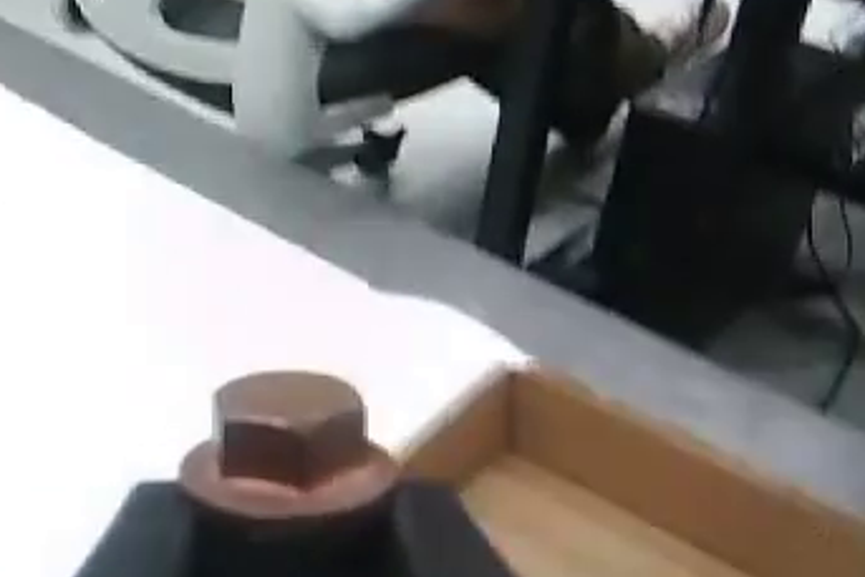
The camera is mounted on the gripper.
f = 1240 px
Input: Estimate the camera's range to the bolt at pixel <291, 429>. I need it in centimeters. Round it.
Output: Approximately 11 centimeters.
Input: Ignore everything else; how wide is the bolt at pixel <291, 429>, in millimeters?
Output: Approximately 14 millimeters.
